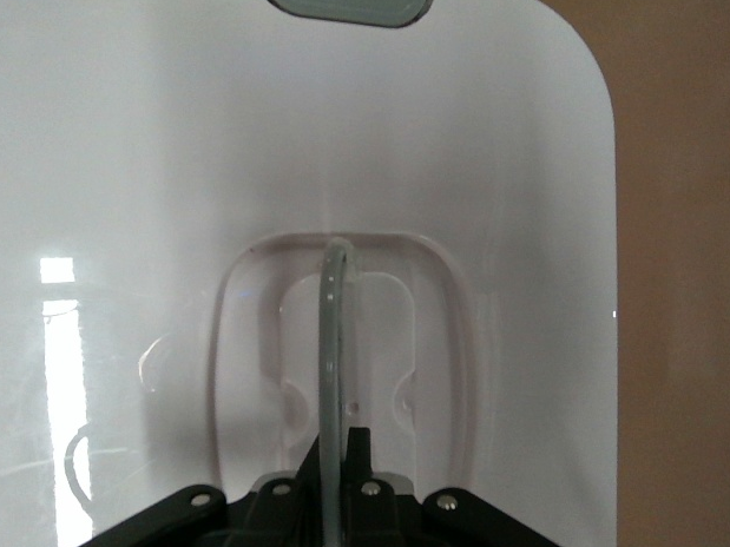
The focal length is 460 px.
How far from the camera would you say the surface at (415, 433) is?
About 25.3 cm

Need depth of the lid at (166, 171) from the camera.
About 22.6 cm

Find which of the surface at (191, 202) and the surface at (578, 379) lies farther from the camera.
The surface at (578, 379)

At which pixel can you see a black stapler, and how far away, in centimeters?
Can't see any black stapler

